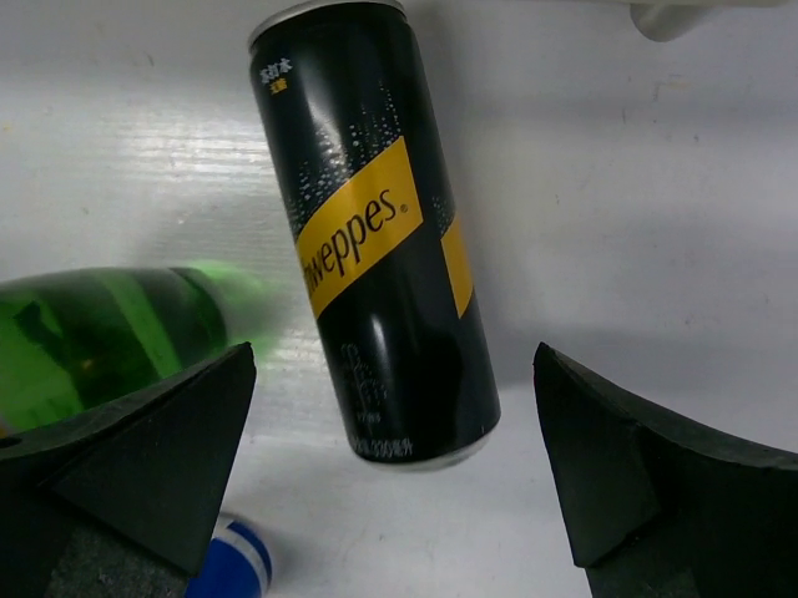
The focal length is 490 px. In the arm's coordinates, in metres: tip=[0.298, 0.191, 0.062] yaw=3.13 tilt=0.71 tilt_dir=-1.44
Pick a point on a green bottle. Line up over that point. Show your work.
Green bottle: at (90, 336)
Going straight down, the gripper lands at: (391, 357)
Offset right in the picture ≈ -0.083 m
Offset up in the picture ≈ 0.009 m
Picture right, in the arm's axes = (cos(yaw), sin(yaw)) = (cos(3.13), sin(3.13)) = (-1.000, 0.012)
Picture up, in the arm's axes = (-sin(yaw), cos(yaw)) = (-0.012, -1.000)
Move = offset right × picture right + offset up × picture up = -0.083 × (-1.000, 0.012) + 0.009 × (-0.012, -1.000) = (0.083, -0.010) m
Goal = tip + move = (0.298, 0.191) + (0.083, -0.010) = (0.381, 0.181) m
Distance to move = √(0.083² + (-0.010)²) = 0.084 m
Lined up before moving (within 0.02 m)? 0.084 ≥ 0.02, so no
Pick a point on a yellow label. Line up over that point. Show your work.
Yellow label: at (372, 212)
Going straight down, the gripper lands at: (391, 357)
Offset right in the picture ≈ -0.005 m
Offset up in the picture ≈ 0.043 m
Picture right, in the arm's axes = (cos(yaw), sin(yaw)) = (cos(3.13), sin(3.13)) = (-1.000, 0.012)
Picture up, in the arm's axes = (-sin(yaw), cos(yaw)) = (-0.012, -1.000)
Move = offset right × picture right + offset up × picture up = -0.005 × (-1.000, 0.012) + 0.043 × (-0.012, -1.000) = (0.004, -0.043) m
Goal = tip + move = (0.298, 0.191) + (0.004, -0.043) = (0.302, 0.148) m
Distance to move = √(0.004² + (-0.043)²) = 0.043 m
Lined up before moving (within 0.02 m)? 0.043 ≥ 0.02, so no
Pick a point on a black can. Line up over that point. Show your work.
Black can: at (339, 84)
Going straight down, the gripper lands at: (391, 357)
Offset right in the picture ≈ -0.015 m
Offset up in the picture ≈ 0.079 m
Picture right, in the arm's axes = (cos(yaw), sin(yaw)) = (cos(3.13), sin(3.13)) = (-1.000, 0.012)
Picture up, in the arm's axes = (-sin(yaw), cos(yaw)) = (-0.012, -1.000)
Move = offset right × picture right + offset up × picture up = -0.015 × (-1.000, 0.012) + 0.079 × (-0.012, -1.000) = (0.014, -0.079) m
Goal = tip + move = (0.298, 0.191) + (0.014, -0.079) = (0.312, 0.112) m
Distance to move = √(0.014² + (-0.079)²) = 0.080 m
Lined up before moving (within 0.02 m)? 0.080 ≥ 0.02, so no
